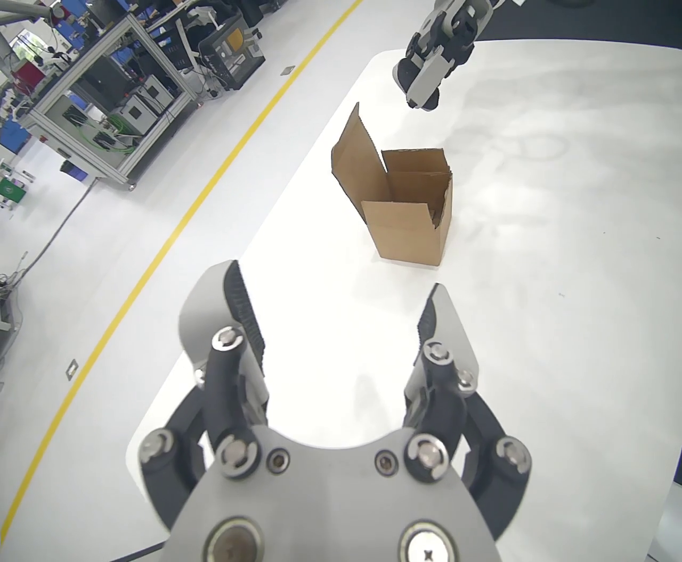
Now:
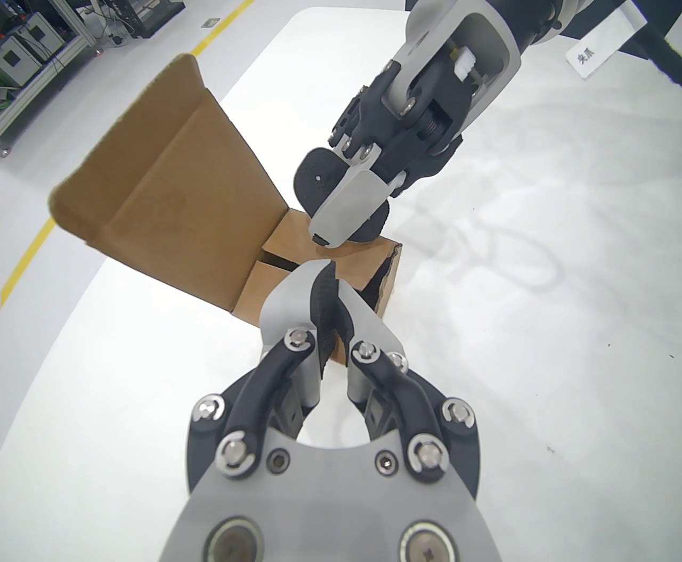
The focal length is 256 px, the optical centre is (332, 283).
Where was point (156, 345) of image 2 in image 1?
[299, 263]
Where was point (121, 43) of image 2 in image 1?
[216, 96]
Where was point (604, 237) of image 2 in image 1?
[601, 172]
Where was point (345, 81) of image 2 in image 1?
hidden
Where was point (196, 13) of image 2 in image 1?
[275, 64]
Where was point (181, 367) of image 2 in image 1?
[316, 273]
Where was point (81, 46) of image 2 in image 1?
[187, 100]
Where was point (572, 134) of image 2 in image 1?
[578, 110]
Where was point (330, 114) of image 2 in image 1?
[401, 122]
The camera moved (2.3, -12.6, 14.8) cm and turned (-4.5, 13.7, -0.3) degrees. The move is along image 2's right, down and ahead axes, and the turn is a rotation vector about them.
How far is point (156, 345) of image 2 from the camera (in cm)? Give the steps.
Match in image 1: (299, 263)
Lens distortion: small
With the camera's turn undone = (299, 263) rotated by (4.5, -13.7, 0.3) degrees = (233, 240)
Disparity in y = 240 - 345 = -105 px
Pixels from centre = 240 - 283 = -43 px
Depth = (focal length × move down - pixels from centre × move ahead) / disparity = (256 × (-12.6) - (-43) × 14.8) / (-105) = (-3225.6 - (-636.4)) / (-105) = -2589.2 / (-105) = 24.7 cm
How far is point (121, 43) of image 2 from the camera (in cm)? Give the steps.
Match in image 1: (216, 96)
Lens distortion: too large to triangulate
Estimated depth ≈ 181.3 cm
